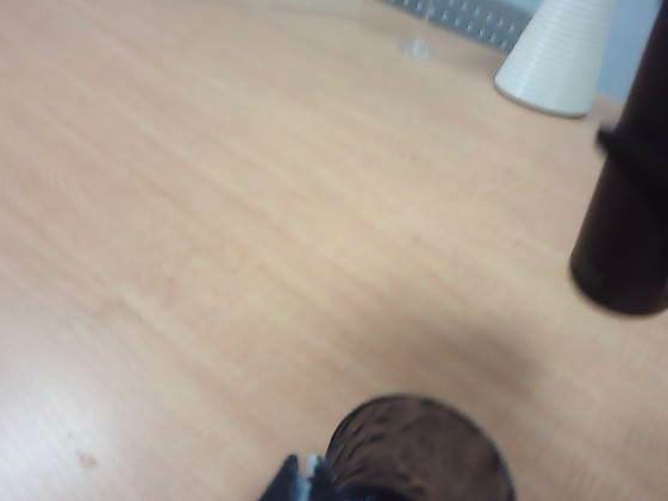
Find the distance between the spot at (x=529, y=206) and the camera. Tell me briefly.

The camera sees the spot at (x=529, y=206) at a depth of 59.7 cm.

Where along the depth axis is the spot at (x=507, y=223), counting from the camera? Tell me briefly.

In this image, the depth of the spot at (x=507, y=223) is roughly 55.9 cm.

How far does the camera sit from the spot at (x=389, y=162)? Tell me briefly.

The spot at (x=389, y=162) appears at a camera distance of 61.5 cm.

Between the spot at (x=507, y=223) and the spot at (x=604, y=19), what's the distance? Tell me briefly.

The Euclidean distance from the spot at (x=507, y=223) to the spot at (x=604, y=19) measures 45.5 cm.

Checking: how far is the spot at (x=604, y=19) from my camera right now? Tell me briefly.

Looking through the camera, the spot at (x=604, y=19) is about 80.1 cm away.

